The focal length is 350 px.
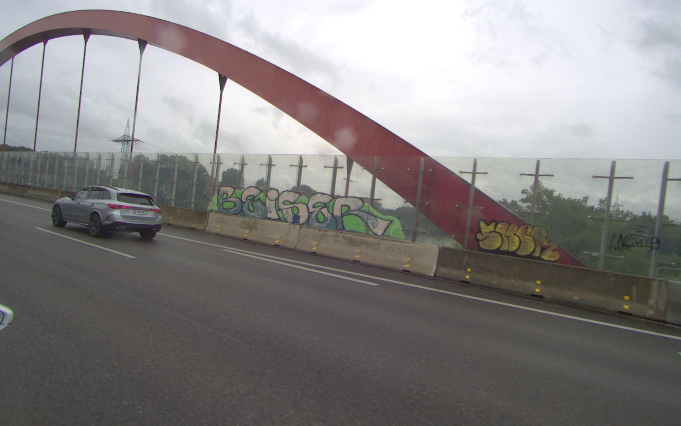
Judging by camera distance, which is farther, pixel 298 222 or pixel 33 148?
pixel 33 148

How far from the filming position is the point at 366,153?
50.5ft

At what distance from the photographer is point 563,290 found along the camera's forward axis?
989 centimetres

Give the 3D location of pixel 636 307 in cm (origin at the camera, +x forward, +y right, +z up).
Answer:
(900, 759, -210)

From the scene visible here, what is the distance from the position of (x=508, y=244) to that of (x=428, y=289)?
4.01 meters

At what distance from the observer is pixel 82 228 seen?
43.5 feet

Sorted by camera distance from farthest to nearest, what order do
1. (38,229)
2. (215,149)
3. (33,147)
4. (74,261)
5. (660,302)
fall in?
(33,147) → (215,149) → (38,229) → (660,302) → (74,261)

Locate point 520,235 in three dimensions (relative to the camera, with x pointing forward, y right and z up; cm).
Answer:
(1152, 587, -43)

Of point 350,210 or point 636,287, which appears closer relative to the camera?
point 636,287

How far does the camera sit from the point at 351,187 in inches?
587

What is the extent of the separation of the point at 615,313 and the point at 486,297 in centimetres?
329

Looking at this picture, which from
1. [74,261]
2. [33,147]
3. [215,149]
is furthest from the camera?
[33,147]

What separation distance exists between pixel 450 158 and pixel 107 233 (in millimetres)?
11615

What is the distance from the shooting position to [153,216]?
11108 millimetres

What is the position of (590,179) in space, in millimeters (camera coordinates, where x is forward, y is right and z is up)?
(10571, 7516, 1237)

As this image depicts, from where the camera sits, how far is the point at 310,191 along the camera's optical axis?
15946 millimetres

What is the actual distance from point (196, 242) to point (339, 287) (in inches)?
308

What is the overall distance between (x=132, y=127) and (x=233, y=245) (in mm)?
18992

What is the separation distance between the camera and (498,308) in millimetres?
8166

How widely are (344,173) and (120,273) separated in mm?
10062

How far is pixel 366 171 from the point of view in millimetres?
14524

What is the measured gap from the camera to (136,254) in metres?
8.99

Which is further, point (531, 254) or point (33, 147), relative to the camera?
point (33, 147)
